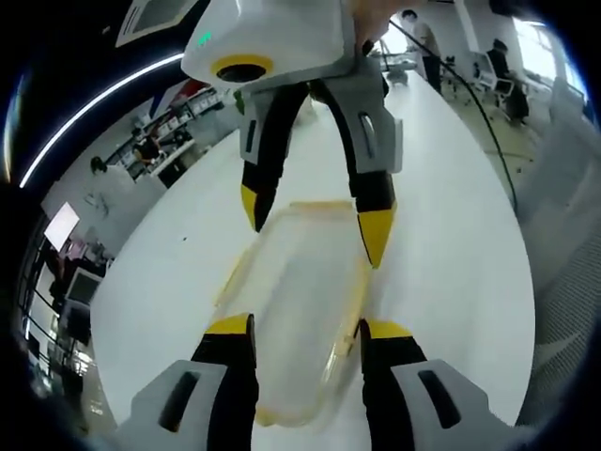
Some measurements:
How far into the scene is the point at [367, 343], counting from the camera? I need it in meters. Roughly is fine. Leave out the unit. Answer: 0.08
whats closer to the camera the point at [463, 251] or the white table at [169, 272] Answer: point at [463, 251]
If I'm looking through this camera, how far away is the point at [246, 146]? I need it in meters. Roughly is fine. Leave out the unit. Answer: 0.15
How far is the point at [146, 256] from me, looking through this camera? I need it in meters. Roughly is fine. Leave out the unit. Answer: 0.43
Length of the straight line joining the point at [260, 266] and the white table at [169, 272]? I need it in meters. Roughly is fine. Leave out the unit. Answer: 0.24
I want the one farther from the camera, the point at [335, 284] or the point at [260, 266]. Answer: point at [260, 266]
